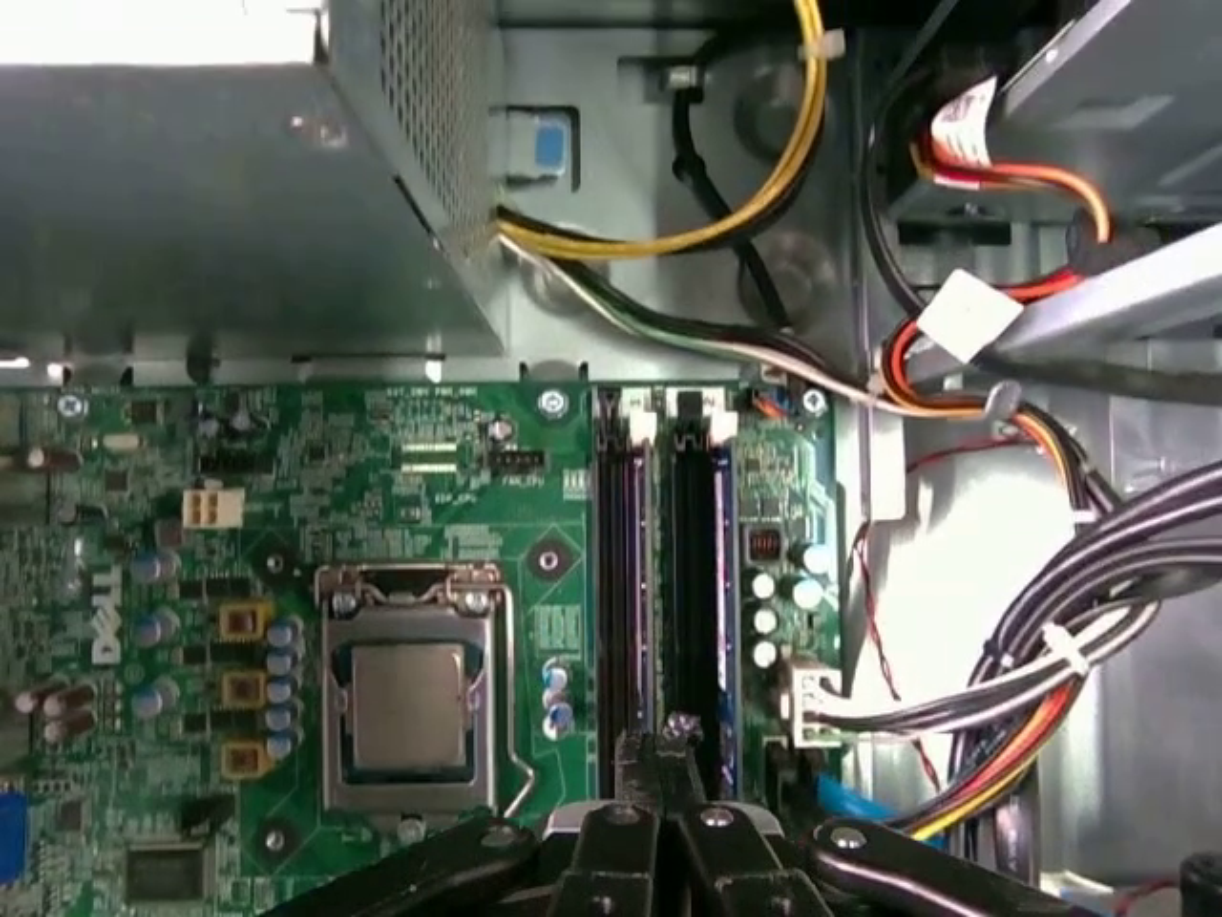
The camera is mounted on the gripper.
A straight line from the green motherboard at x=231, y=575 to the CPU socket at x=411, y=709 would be 2.4 in long.
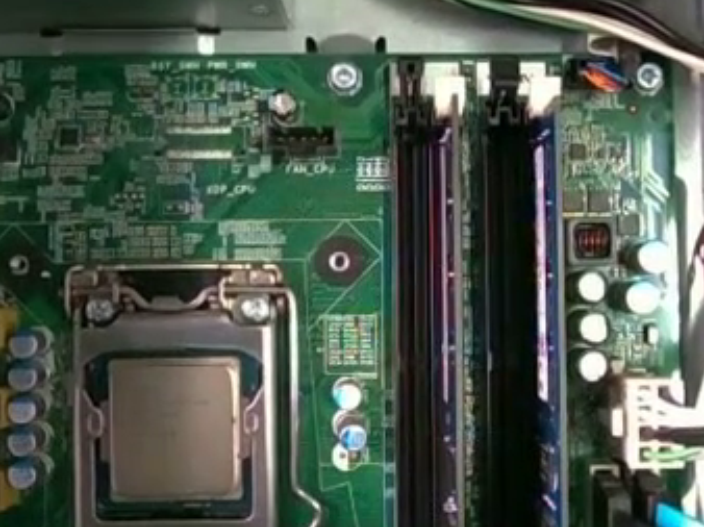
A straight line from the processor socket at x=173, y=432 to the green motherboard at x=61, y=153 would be 2.8 in long.
